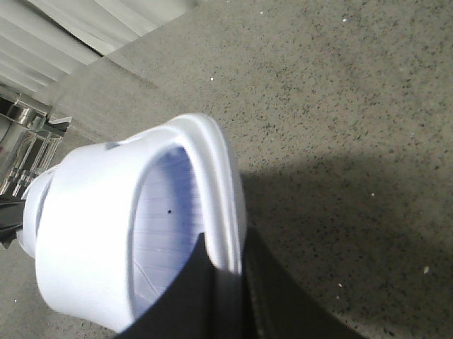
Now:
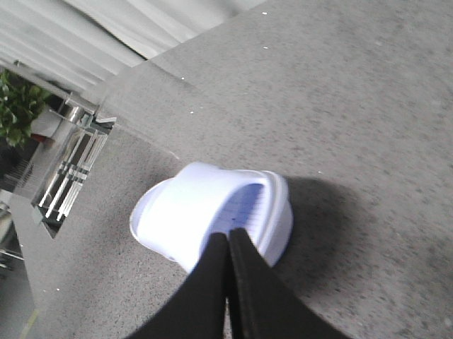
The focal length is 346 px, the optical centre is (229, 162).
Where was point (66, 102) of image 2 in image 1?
[15, 104]
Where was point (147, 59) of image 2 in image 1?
[103, 55]
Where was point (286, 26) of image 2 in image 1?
[250, 12]
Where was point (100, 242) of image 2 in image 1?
hidden
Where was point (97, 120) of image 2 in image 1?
[50, 122]
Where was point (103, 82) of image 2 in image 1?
[56, 83]
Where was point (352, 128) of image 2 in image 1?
[323, 101]
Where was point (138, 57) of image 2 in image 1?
[93, 54]
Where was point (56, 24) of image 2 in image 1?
[4, 19]
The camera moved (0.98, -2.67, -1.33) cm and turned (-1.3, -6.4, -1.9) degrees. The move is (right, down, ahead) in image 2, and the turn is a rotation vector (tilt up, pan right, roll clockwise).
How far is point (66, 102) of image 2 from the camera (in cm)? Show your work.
In image 1: (15, 104)
Lens distortion: small
Without the rotation = (15, 104) rotated by (1.3, 6.4, 1.9) degrees = (66, 93)
Shift in y = 93 - 102 = -9 px, too small to triangulate
Estimated depth ≈ 110.9 cm
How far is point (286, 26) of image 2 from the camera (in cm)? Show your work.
In image 1: (250, 12)
Lens distortion: small
Without the rotation = (250, 12) rotated by (1.3, 6.4, 1.9) degrees = (295, 2)
Shift in y = 2 - 26 = -24 px
Pixels from centre = 2 - 162 = -160 px
Depth = (focal length · move down - pixels from centre · move ahead) / shift = (346 · (-2.67) - (-160) · (-1.33)) / (-24) = (-923.82 - 212.8) / (-24) = -1136.62 / (-24) = 47.4 cm
